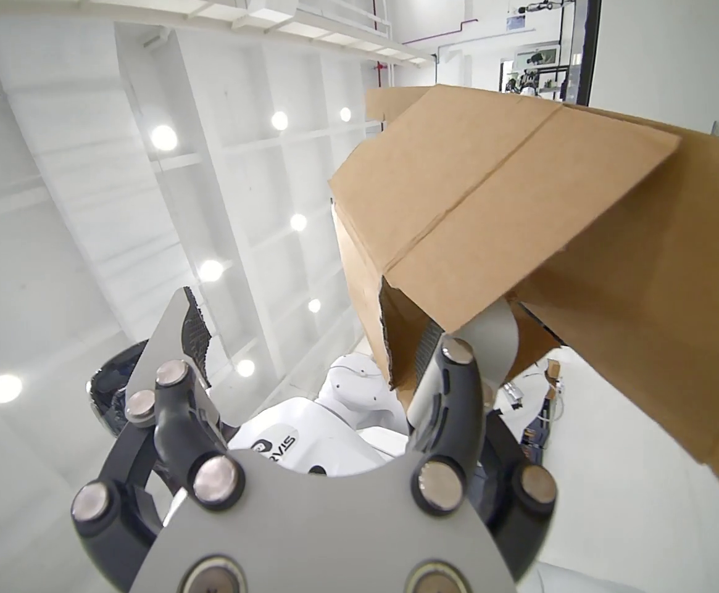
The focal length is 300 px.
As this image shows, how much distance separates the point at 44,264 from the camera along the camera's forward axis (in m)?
4.822

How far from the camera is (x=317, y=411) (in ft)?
1.473

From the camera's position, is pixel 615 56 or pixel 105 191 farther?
pixel 105 191

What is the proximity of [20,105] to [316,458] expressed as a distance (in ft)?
21.823

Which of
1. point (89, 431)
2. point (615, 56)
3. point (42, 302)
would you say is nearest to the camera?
point (615, 56)

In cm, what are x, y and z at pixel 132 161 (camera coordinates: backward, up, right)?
(-468.8, 236.1, -400.8)

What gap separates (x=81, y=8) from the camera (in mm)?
3380

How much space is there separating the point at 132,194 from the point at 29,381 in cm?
387.2

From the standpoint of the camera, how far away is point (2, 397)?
4349 millimetres

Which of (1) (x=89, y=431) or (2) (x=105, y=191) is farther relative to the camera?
(1) (x=89, y=431)

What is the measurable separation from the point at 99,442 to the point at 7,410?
68.66 inches

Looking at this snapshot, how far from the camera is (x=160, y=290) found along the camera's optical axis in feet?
18.100

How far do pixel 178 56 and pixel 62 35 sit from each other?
1685 mm

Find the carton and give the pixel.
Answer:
[494,212]

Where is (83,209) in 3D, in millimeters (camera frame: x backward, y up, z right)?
(-4472, 1468, -4726)

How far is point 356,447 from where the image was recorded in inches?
16.68

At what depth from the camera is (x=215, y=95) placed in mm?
5235

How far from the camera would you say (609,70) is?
0.575 meters
